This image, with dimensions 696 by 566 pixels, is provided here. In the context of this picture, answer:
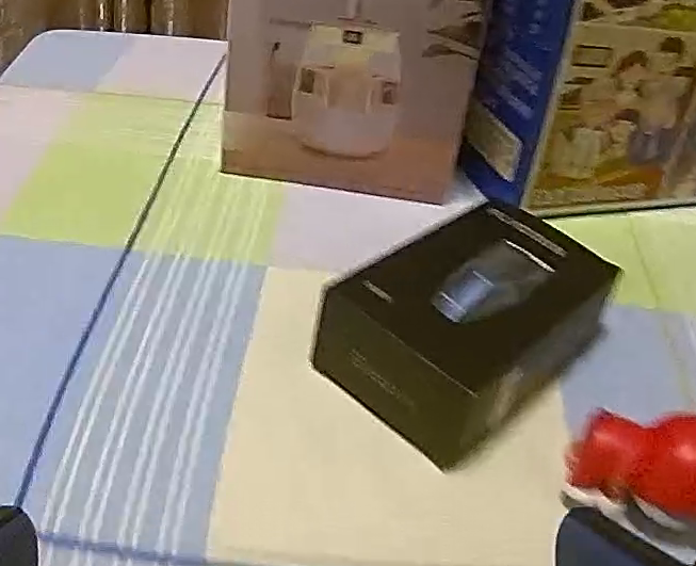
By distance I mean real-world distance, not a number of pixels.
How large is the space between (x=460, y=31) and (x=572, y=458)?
22.6cm

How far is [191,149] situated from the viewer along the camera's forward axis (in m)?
0.48

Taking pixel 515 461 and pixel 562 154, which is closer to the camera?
pixel 515 461

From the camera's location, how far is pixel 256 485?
11.76 inches

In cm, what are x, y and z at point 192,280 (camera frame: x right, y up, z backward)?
(-7.6, 0.1, -38.7)

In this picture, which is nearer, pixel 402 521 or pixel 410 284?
pixel 402 521

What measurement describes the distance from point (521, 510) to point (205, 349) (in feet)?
0.51

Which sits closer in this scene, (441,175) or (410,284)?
(410,284)

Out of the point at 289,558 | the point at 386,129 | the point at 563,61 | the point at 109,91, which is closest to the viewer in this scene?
the point at 289,558

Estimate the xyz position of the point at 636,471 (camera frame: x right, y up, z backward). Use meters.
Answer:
(0.114, -0.073, -0.292)

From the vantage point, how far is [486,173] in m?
0.48

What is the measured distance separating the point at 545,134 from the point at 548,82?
0.104 ft

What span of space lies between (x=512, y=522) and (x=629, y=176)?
0.870 feet

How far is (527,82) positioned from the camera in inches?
16.79

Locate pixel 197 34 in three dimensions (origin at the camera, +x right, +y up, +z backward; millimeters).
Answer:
(-283, 479, -1461)

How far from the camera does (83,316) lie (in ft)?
1.17

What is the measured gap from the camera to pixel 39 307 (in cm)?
35.6

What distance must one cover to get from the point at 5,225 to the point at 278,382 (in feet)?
0.59

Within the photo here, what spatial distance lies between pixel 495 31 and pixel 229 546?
1.065ft

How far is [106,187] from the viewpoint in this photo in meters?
0.44

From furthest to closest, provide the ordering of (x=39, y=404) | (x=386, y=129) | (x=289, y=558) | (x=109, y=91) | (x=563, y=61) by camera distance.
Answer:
(x=109, y=91) → (x=386, y=129) → (x=563, y=61) → (x=39, y=404) → (x=289, y=558)

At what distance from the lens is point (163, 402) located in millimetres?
324

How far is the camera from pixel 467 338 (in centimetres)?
31.5
